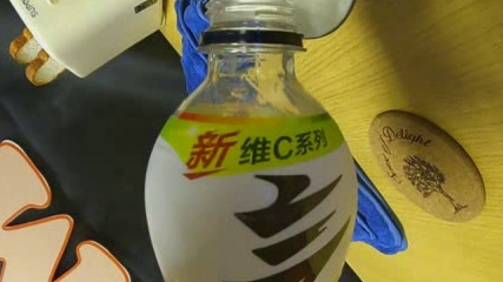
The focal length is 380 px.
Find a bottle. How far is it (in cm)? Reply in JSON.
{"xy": [252, 165], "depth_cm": 8.5}
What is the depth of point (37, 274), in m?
0.595
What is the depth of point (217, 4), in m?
0.099
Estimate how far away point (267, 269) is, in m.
0.087
